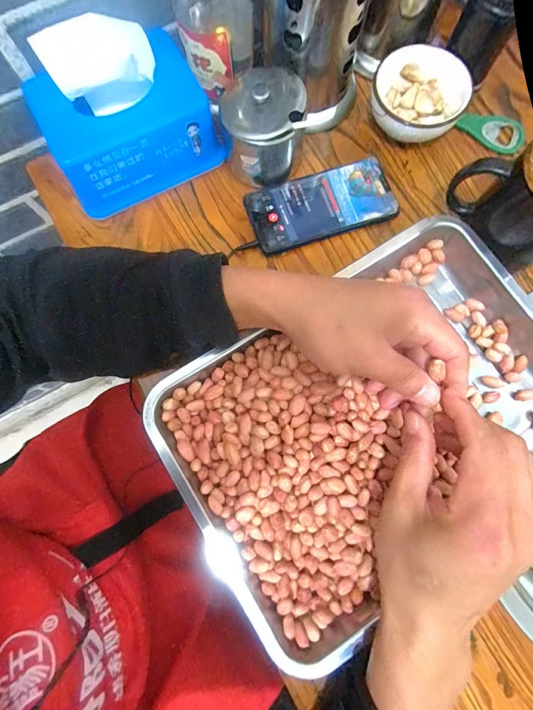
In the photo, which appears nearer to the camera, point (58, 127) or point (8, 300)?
point (8, 300)

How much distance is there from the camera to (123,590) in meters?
0.42

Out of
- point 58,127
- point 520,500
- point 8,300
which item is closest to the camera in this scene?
point 520,500

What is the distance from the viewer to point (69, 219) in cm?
37.1

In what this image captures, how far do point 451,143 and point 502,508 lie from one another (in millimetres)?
394

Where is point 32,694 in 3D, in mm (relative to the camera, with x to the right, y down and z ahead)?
(-191, 278, 279)

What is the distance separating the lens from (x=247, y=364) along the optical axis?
0.30 metres

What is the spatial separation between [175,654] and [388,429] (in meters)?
0.41

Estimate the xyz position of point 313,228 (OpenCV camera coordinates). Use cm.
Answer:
(4.8, -13.0, 35.1)

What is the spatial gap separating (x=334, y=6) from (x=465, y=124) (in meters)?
0.20

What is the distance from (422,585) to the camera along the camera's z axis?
194mm

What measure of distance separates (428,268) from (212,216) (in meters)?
0.23

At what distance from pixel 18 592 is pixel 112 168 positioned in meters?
0.39

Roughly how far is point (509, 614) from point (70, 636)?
0.39 m

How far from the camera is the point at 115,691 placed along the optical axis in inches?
14.56

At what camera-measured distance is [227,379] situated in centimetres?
30.3

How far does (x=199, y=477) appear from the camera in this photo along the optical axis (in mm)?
291

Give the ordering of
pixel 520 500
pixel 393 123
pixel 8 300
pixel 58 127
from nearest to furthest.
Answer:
pixel 520 500 → pixel 8 300 → pixel 58 127 → pixel 393 123

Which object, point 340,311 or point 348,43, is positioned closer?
point 340,311

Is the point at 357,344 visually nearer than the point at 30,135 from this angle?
Yes

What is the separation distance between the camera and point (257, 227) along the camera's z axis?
1.162ft

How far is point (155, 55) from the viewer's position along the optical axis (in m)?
0.31

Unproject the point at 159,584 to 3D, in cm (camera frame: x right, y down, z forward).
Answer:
(-14.2, 30.4, 45.2)
